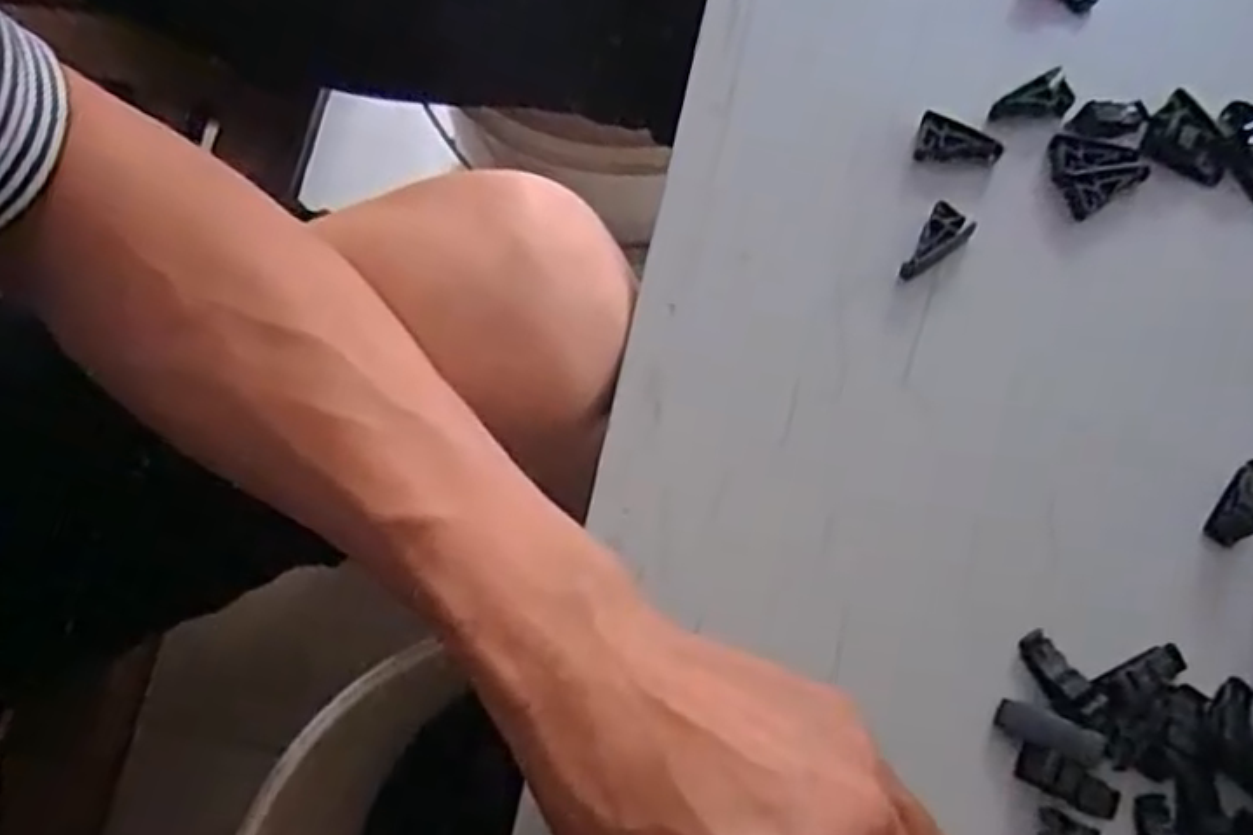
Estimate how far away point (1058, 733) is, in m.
0.305
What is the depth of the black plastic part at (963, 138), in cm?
36.7
